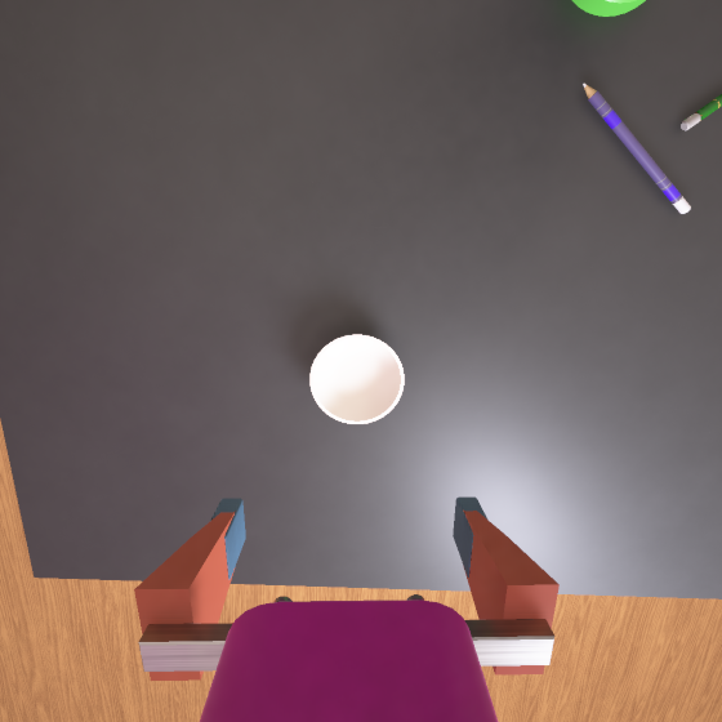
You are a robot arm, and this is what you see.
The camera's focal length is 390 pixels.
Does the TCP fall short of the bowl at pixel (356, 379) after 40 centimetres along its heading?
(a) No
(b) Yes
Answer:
a
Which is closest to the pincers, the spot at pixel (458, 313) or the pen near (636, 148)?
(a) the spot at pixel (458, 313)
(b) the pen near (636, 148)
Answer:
a
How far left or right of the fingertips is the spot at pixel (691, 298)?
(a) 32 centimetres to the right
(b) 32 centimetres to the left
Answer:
a
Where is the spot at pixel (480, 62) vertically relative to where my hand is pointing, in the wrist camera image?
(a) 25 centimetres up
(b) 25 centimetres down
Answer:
a
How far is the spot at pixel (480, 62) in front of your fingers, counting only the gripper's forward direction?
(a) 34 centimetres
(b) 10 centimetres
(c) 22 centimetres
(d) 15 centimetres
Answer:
c
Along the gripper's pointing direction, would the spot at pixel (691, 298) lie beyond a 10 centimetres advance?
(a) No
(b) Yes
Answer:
b
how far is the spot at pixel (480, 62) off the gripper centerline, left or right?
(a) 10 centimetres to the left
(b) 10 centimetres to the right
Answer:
b
